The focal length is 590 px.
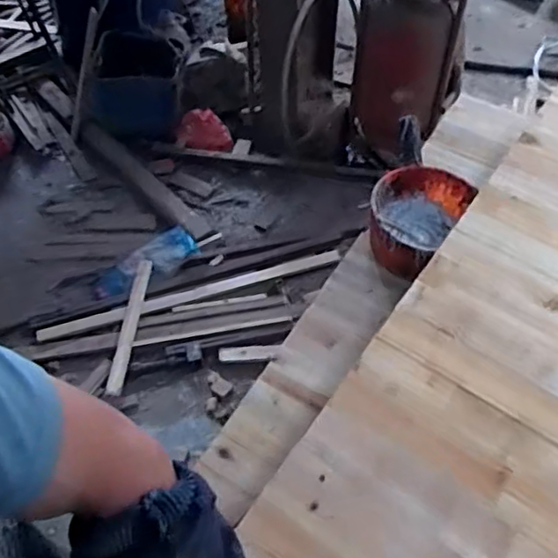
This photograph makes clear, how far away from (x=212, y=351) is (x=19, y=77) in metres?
1.53

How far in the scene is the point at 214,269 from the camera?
1841mm

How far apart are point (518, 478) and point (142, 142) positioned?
1804 millimetres

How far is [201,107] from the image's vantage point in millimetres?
2275

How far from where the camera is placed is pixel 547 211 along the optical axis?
2.946 ft

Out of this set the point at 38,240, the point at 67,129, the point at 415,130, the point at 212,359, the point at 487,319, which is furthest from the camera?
the point at 67,129

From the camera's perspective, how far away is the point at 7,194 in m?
2.09

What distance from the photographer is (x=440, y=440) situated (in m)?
0.68

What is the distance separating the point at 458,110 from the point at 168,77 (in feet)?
3.56

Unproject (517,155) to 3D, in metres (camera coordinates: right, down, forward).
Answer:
(0.389, -0.202, 0.967)

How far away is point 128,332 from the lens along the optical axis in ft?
5.56

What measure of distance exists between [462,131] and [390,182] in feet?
1.09

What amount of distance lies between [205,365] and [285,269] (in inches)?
15.58

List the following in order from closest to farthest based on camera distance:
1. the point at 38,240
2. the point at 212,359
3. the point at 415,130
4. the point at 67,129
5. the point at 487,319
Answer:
1. the point at 487,319
2. the point at 415,130
3. the point at 212,359
4. the point at 38,240
5. the point at 67,129

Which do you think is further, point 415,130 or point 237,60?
point 237,60

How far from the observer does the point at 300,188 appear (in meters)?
2.08

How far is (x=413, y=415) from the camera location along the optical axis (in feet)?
2.29

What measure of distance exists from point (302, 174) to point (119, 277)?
75.2cm

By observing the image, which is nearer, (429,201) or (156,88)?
(429,201)

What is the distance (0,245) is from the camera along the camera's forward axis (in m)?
1.95

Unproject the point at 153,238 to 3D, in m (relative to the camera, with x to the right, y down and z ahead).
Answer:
(-0.397, -0.127, 1.871)

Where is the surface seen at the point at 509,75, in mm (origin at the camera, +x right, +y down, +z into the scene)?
(960, -850, 2464)

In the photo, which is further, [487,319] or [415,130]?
[415,130]
